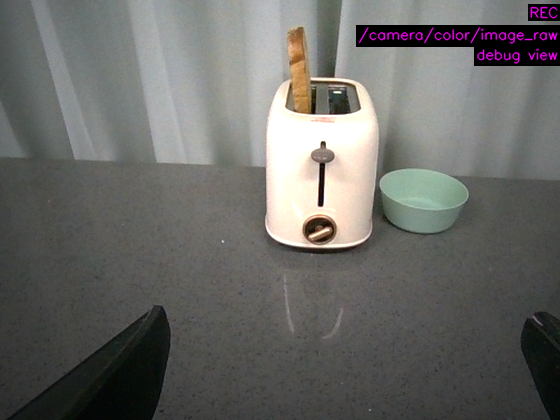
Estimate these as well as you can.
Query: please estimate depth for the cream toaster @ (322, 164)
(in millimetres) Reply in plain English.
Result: Measured from the camera, the cream toaster @ (322, 164) is 468 mm away.
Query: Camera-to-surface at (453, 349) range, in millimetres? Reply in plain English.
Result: The picture puts the surface at (453, 349) at a depth of 406 mm.
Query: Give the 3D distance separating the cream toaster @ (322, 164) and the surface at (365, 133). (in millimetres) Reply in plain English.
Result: Between the cream toaster @ (322, 164) and the surface at (365, 133), the distance is 57 mm.
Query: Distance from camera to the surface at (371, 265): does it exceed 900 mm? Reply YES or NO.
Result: NO
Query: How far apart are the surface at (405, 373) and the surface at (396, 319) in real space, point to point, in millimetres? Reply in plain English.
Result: As the crow flies, the surface at (405, 373) to the surface at (396, 319) is 71 mm.
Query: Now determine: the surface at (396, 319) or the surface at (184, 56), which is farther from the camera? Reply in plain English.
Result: Between the surface at (396, 319) and the surface at (184, 56), the more distant from the lens is the surface at (184, 56).
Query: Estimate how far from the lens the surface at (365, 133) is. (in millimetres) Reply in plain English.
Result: The z-distance from the camera to the surface at (365, 133) is 471 mm.
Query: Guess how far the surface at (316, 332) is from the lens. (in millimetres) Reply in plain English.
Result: The surface at (316, 332) has a depth from the camera of 430 mm.
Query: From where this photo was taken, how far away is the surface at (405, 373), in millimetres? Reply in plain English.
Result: From where the picture was taken, the surface at (405, 373) is about 382 mm away.
